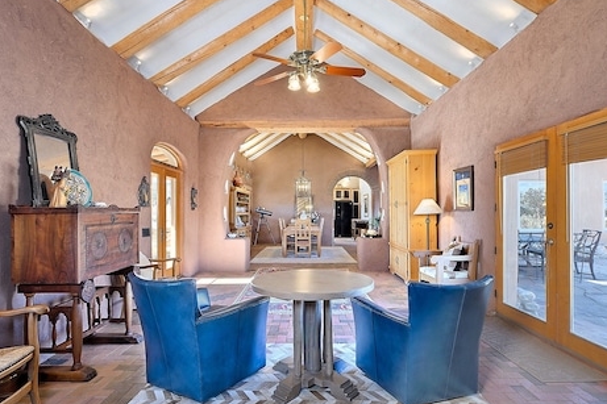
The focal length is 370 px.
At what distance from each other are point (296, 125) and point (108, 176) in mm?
3787

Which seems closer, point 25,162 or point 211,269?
point 25,162

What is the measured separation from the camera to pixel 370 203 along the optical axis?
559 inches

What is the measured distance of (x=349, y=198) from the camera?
1563 centimetres

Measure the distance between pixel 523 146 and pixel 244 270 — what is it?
17.2ft

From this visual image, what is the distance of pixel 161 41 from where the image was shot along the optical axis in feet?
14.6

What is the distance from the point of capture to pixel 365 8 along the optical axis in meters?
4.57

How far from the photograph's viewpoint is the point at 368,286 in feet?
7.92

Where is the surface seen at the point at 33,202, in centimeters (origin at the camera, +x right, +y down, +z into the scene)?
(-196, 0, 273)

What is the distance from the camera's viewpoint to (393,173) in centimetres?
677

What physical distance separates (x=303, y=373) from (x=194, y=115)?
540 cm

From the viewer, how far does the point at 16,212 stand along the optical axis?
2543mm

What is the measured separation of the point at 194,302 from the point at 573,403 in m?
2.40

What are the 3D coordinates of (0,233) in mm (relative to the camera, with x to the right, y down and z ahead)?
(-2087, 221, 2591)

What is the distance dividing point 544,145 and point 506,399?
213 centimetres

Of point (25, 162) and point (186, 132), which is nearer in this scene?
point (25, 162)

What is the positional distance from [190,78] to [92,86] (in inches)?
81.0

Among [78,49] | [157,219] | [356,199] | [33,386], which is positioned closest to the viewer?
[33,386]

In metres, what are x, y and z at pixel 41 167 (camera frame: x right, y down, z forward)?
(-2.01, -0.26, 2.90)

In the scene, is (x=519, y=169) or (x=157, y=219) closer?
(x=519, y=169)

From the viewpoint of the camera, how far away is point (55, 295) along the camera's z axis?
312cm

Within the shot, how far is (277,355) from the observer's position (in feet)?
10.0

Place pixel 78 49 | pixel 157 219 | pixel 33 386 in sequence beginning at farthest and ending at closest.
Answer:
pixel 157 219, pixel 78 49, pixel 33 386
